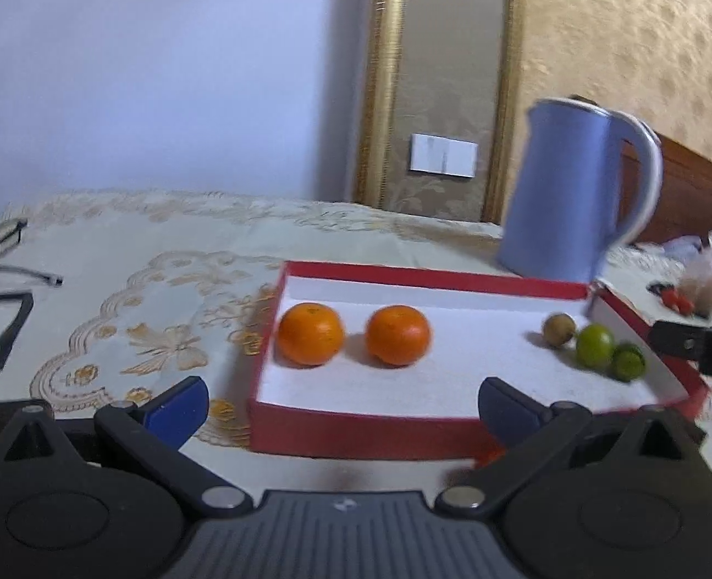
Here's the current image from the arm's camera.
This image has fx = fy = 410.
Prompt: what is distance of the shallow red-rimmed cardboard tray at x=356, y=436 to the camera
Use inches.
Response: 7.3 in

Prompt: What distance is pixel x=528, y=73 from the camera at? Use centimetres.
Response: 97.0 cm

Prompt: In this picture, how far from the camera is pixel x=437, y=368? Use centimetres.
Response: 28.0 cm

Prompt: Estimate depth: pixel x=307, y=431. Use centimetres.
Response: 18.5 cm

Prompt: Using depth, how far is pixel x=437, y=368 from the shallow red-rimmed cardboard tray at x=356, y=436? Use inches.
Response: 4.4 in

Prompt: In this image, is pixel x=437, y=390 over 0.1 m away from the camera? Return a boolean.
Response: true

